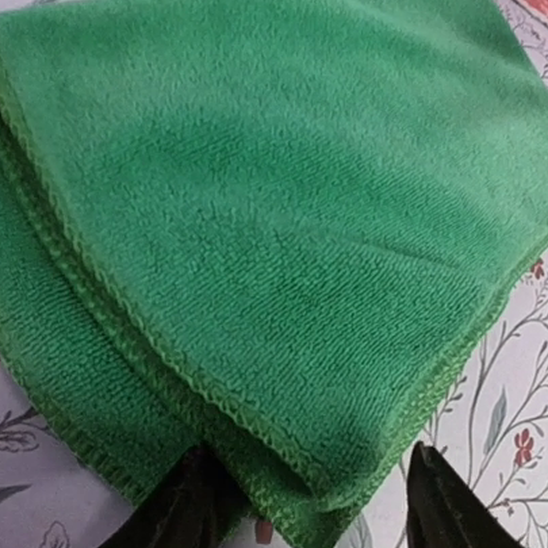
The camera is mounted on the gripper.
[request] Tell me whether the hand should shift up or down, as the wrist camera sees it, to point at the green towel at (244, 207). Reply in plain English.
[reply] For the jaws to point directly at the green towel, the camera frame direction is up.
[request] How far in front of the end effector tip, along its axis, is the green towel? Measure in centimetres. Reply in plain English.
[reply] The approach depth from the fingertips to the green towel is about 4.5 centimeters.
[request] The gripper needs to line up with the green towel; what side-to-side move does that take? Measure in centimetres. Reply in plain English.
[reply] The horizontal offset in the image from the tool tip to the green towel is 1.7 centimeters to the left.
